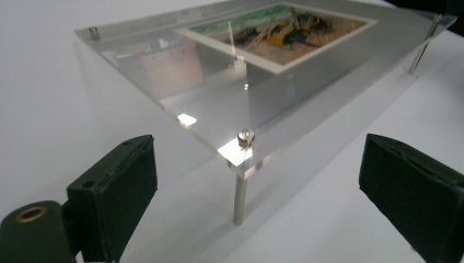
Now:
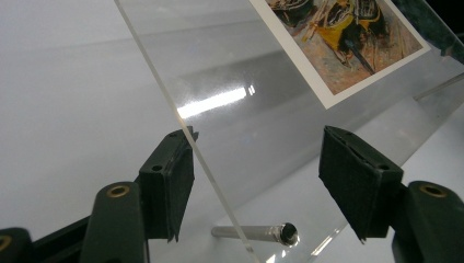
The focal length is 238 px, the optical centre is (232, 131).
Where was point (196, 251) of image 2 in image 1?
[198, 211]
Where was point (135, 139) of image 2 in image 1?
[133, 125]
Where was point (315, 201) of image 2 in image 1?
[304, 160]
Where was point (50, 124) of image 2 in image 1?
[58, 120]
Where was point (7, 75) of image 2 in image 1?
[14, 84]
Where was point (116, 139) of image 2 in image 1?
[117, 127]
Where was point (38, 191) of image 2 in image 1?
[55, 175]
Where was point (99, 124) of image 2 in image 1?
[100, 116]
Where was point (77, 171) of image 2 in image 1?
[85, 156]
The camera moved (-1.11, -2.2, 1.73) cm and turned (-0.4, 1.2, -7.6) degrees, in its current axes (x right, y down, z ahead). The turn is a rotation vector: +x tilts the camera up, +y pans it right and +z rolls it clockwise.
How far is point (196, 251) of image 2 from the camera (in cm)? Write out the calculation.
Match in image 1: (198, 211)
Lens distortion: small
Corrected for the turn = (198, 211) rotated by (0.4, -1.2, 7.6) degrees = (183, 204)
Shift in y = 204 - 251 = -47 px
Pixels from centre = 204 - 131 = 73 px
Depth = (focal length × move down - pixels from centre × move ahead) / shift = (238 × (-2.2) - 73 × 1.73) / (-47) = (-523.6 - 126.29) / (-47) = -649.89 / (-47) = 13.8 cm
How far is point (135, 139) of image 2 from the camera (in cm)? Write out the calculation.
Match in image 1: (133, 125)
Lens distortion: small
Corrected for the turn = (133, 125) rotated by (0.4, -1.2, 7.6) degrees = (129, 110)
Shift in y = 110 - 139 = -29 px
Pixels from centre = 110 - 131 = -21 px
Depth = (focal length × move down - pixels from centre × move ahead) / shift = (238 × (-2.2) - (-21) × 1.73) / (-29) = (-523.6 - (-36.33)) / (-29) = -487.27 / (-29) = 16.8 cm
